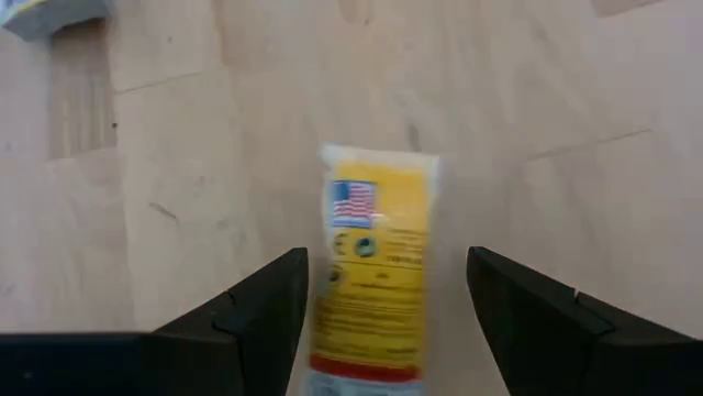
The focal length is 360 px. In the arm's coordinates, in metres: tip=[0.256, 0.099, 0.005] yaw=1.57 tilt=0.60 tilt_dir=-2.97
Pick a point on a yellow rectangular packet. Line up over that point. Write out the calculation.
Yellow rectangular packet: pixel (367, 352)
Spot straight below the gripper: (388, 261)
Error right in the image ≈ -0.006 m
Error up in the image ≈ -0.025 m
Image right, in the arm's axes = (cos(yaw), sin(yaw)) = (cos(1.57), sin(1.57)) = (0.001, 1.000)
Image up, in the arm's axes = (-sin(yaw), cos(yaw)) = (-1.000, 0.001)
Move = error right · image right + error up · image up = -0.006 · (0.001, 1.000) + (-0.025) · (-1.000, 0.001) = (0.025, -0.006) m
Goal = tip + move = (0.256, 0.099) + (0.025, -0.006) = (0.281, 0.093) m
Distance to move = √(0.025² + (-0.006)²) = 0.026 m
Lined up to begin with (within 0.02 m)? 0.026 ≥ 0.02, so no
